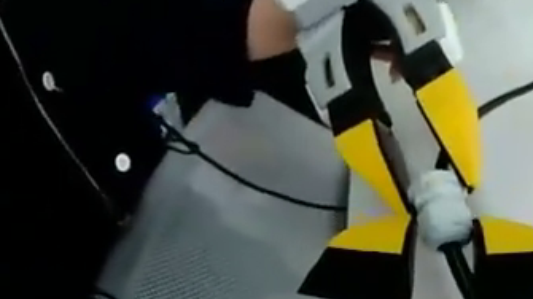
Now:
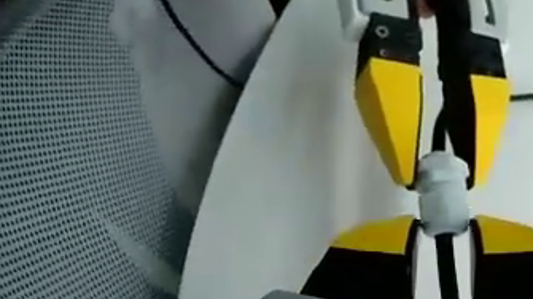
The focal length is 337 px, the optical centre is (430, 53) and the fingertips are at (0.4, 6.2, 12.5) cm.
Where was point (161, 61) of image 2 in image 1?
[273, 225]
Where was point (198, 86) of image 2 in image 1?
[313, 228]
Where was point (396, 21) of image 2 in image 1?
[343, 96]
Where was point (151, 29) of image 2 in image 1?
[256, 208]
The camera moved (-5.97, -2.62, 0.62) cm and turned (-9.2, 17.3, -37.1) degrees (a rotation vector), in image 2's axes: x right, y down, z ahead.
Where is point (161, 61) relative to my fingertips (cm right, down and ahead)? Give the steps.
In image 1: (273, 225)
Lens distortion: noticeable, but triangulation still works here
Corrected for the turn = (273, 225) rotated by (9.2, -17.3, 37.1) degrees = (63, 11)
Parallax in x = 63 − 161 = -98 px
Pixels from centre = 63 − 430 = -367 px
Depth = (focal length × move right − pixels from centre × move ahead) / parallax = (337 × (-5.97) − (-367) × 0.62) / (-98) = (-2011.89 − (-227.54)) / (-98) = -1784.35 / (-98) = 18.2 cm
Right of the camera ≈ -19.0 cm
Down from the camera ≈ 0.5 cm
From the fingertips = (right, down, depth) − fingertips = (-19.0, 0.5, 18.2) − (0.4, 6.2, 12.5) = (-19.4, -5.7, 5.7) cm
Would the fingertips close on that exact spot? no
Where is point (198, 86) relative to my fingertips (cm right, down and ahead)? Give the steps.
In image 1: (313, 228)
Lens distortion: noticeable, but triangulation still works here
Corrected for the turn = (313, 228) rotated by (9.2, -17.3, 37.1) degrees = (113, 42)
Parallax in x = 113 − 198 = -85 px
Pixels from centre = 113 − 430 = -317 px
Depth = (focal length × move right − pixels from centre × move ahead) / parallax = (337 × (-5.97) − (-317) × 0.62) / (-85) = (-2011.89 − (-196.54)) / (-85) = -1815.35 / (-85) = 21.4 cm
Right of the camera ≈ -17.9 cm
Down from the camera ≈ 2.5 cm
From the fingertips = (right, down, depth) − fingertips = (-17.9, 2.5, 21.4) − (0.4, 6.2, 12.5) = (-18.3, -3.7, 8.9) cm
Would the fingertips close on that exact spot? no
